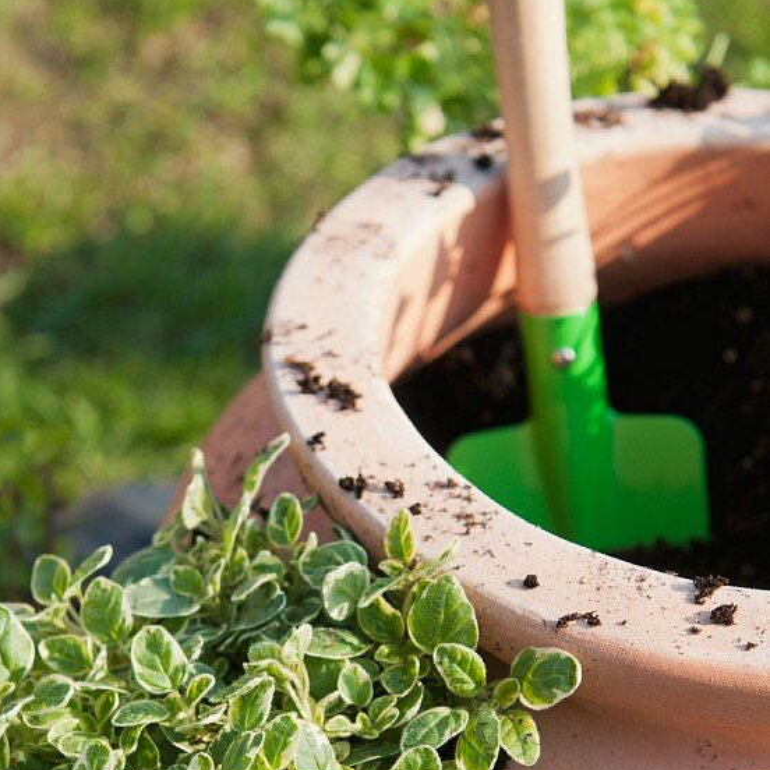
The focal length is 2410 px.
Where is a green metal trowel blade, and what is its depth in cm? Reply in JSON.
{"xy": [589, 449], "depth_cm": 70.4}
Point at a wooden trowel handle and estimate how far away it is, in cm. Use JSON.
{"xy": [537, 120], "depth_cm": 63.8}
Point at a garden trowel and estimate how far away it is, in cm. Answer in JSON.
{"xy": [558, 302], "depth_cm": 66.8}
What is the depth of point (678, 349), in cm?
75.0
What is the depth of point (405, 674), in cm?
58.6
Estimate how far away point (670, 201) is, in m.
0.70
